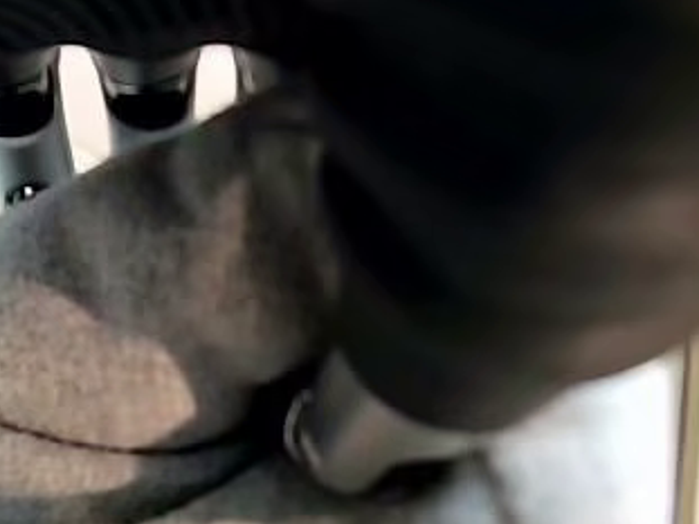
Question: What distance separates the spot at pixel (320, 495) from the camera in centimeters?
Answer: about 11.4 cm

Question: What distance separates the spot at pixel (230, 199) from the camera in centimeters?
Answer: about 10.3 cm

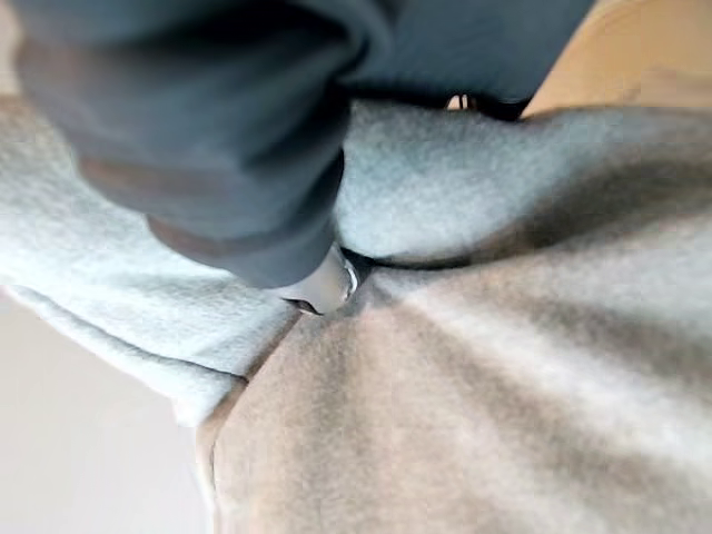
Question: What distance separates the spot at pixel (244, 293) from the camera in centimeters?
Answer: about 9.8 cm

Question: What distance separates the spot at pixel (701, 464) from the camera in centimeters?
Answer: about 9.6 cm

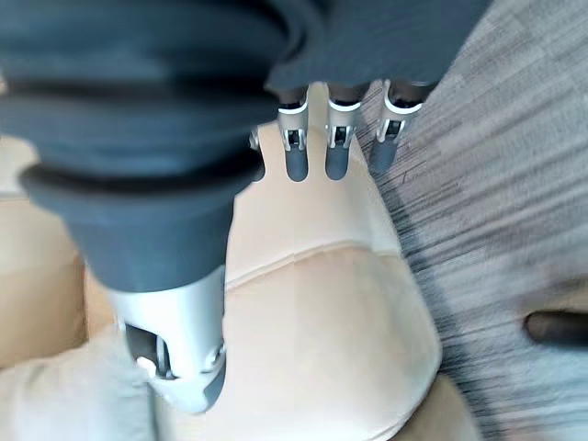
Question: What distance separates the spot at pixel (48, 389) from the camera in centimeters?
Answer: about 36.8 cm

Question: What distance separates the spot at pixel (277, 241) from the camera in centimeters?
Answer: about 32.3 cm

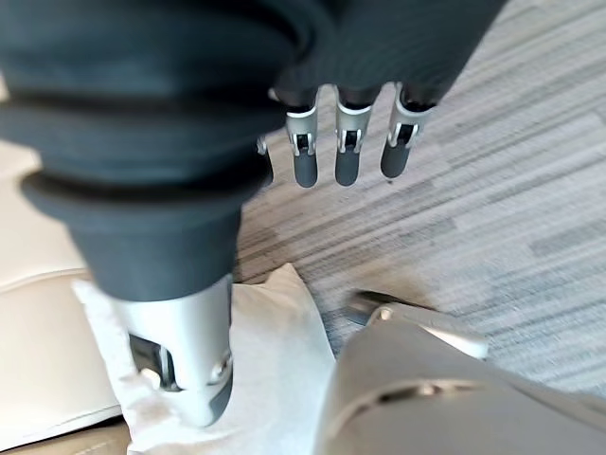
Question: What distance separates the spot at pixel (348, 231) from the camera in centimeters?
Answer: about 63.6 cm

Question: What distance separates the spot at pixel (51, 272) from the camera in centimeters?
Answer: about 39.5 cm

